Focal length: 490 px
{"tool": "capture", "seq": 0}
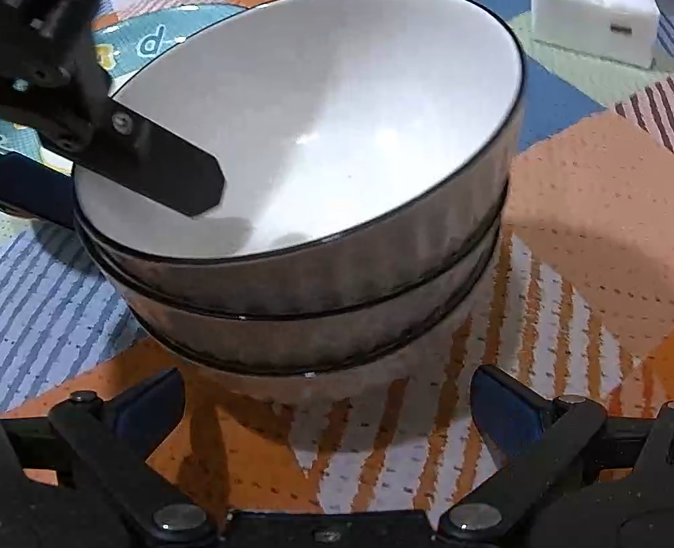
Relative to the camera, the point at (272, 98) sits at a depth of 16.0 cm.
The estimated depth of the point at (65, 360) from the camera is 19.2 cm.
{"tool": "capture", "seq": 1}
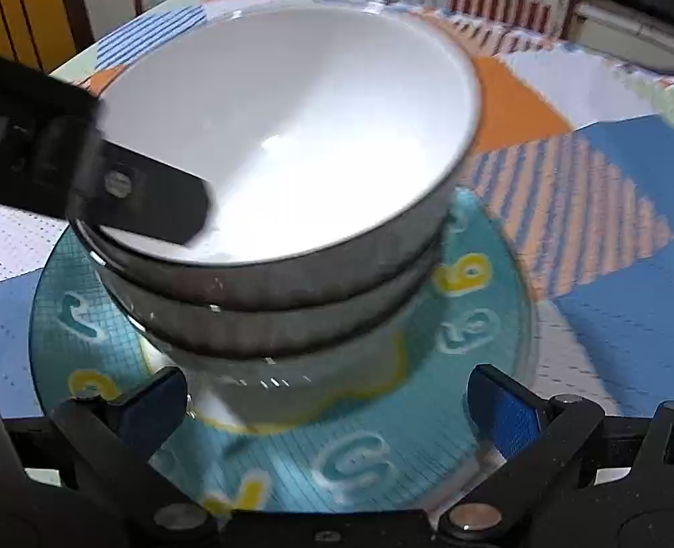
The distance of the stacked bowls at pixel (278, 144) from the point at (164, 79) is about 4.9 cm.
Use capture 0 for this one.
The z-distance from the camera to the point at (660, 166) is 22.1 cm.
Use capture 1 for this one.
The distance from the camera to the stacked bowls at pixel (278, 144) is 15.3 cm.
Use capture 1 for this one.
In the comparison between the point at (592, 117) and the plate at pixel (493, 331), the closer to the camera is the plate at pixel (493, 331).
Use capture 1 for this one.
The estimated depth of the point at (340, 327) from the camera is 12.3 cm.
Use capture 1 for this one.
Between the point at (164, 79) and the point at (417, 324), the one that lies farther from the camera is the point at (417, 324).
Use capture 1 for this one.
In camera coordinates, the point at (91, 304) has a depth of 19.6 cm.
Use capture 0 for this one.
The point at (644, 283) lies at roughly 18.0 cm from the camera.
